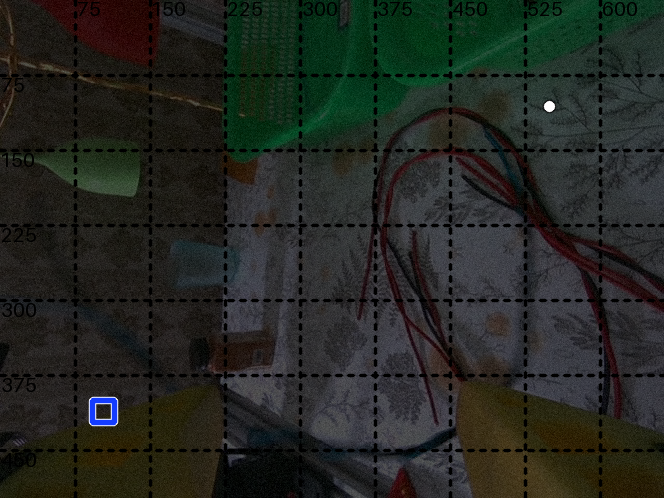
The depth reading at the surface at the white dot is 27.0 cm.
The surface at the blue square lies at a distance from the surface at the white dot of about 77.0 cm.
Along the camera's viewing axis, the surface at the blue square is 67.9 cm out.
